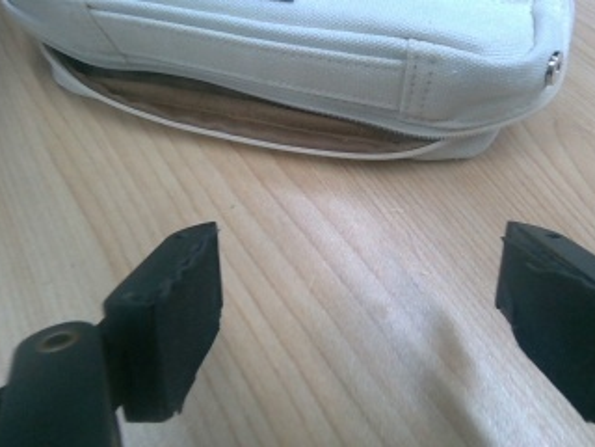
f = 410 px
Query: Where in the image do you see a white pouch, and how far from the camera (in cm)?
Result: <304, 56>, 13.2 cm
